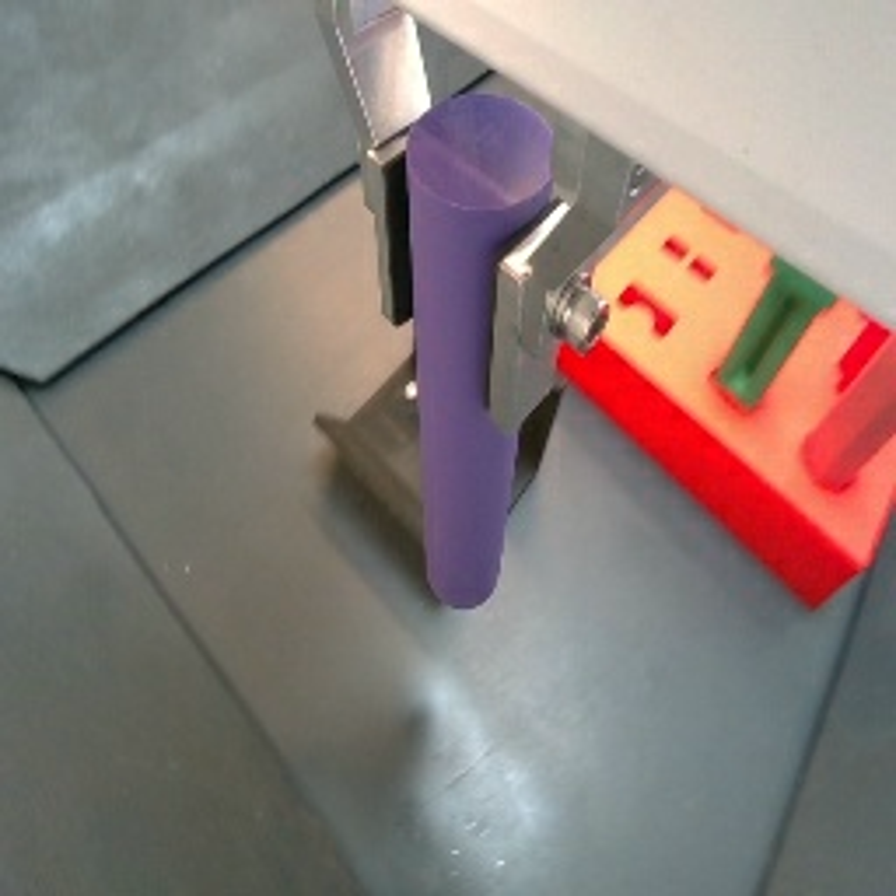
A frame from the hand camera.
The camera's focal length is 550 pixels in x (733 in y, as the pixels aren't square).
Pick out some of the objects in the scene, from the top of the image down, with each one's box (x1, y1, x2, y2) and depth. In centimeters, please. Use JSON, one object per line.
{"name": "red block with slots", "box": [560, 189, 896, 609], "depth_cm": 42.5}
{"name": "green plastic piece", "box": [718, 259, 836, 410], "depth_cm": 32.6}
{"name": "black plastic holder", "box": [315, 357, 564, 546], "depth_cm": 38.9}

